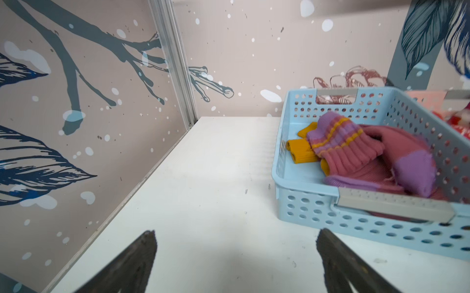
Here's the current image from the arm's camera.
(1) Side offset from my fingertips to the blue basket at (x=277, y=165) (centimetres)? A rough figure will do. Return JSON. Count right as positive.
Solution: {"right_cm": 5}
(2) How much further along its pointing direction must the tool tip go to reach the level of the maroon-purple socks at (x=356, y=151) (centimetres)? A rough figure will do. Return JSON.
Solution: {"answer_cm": 13}
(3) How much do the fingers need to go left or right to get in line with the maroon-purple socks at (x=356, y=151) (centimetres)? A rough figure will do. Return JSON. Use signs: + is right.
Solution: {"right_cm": 17}
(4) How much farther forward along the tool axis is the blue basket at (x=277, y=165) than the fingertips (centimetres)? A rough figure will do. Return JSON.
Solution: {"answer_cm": 10}
